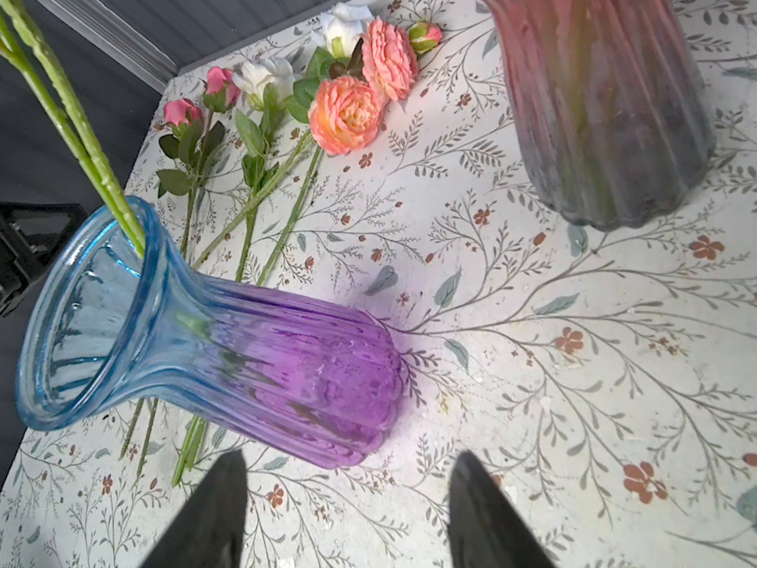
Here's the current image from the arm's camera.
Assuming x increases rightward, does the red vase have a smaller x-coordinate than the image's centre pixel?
No.
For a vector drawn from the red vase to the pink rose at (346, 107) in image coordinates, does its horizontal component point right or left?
Left.
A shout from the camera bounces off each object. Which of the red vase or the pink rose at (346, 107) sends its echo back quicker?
The red vase.
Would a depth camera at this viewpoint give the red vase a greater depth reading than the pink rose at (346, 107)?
No.
